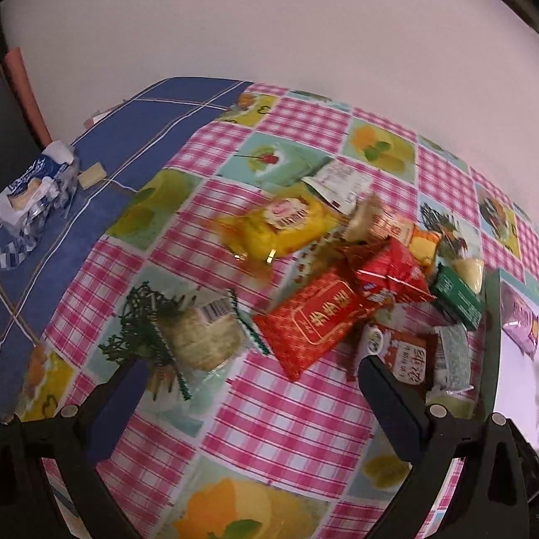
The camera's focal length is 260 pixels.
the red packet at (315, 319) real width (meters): 0.052
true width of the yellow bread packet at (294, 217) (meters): 0.045
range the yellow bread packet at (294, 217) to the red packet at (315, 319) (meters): 0.083
